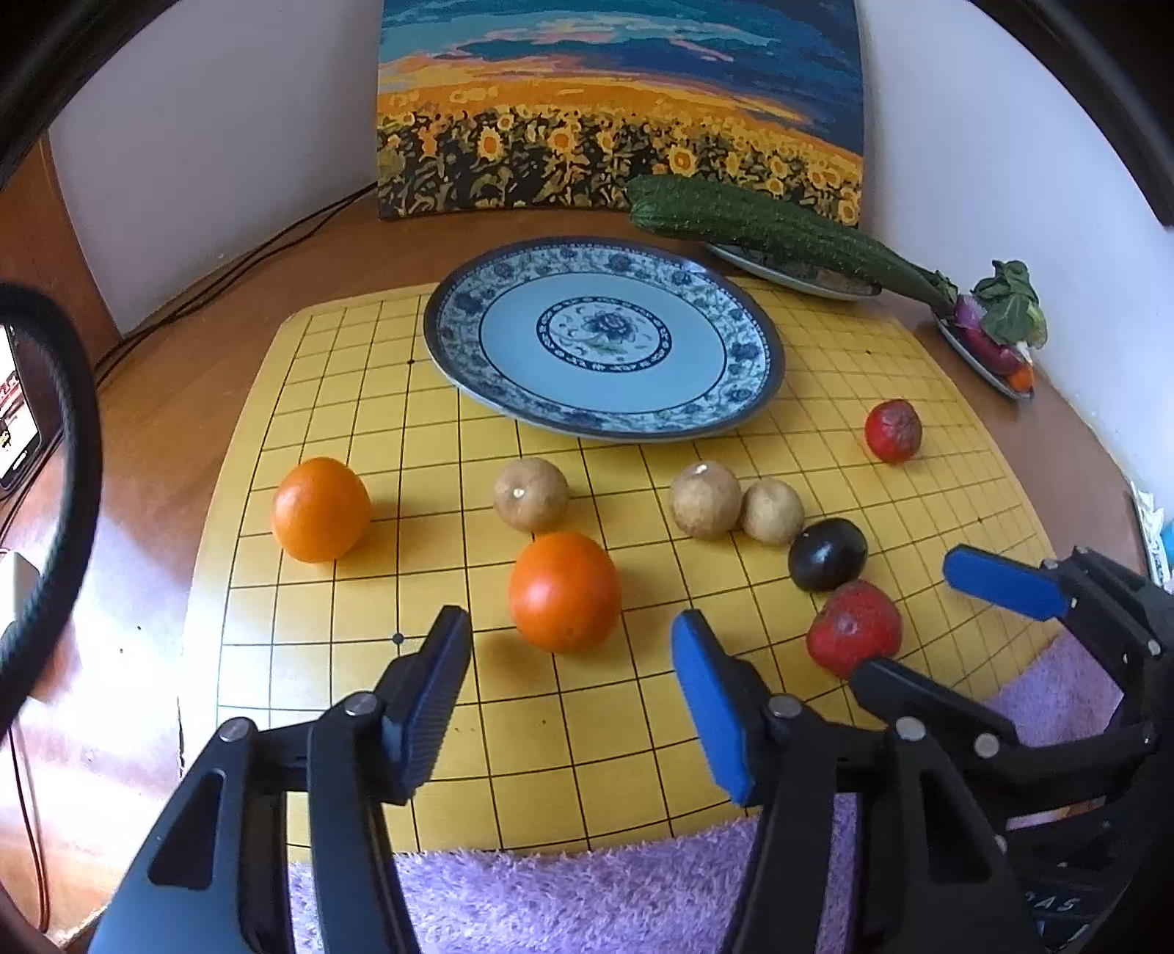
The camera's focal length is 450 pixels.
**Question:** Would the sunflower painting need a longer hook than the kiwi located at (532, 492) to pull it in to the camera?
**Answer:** yes

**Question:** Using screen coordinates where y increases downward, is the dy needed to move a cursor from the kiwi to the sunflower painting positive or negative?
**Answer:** negative

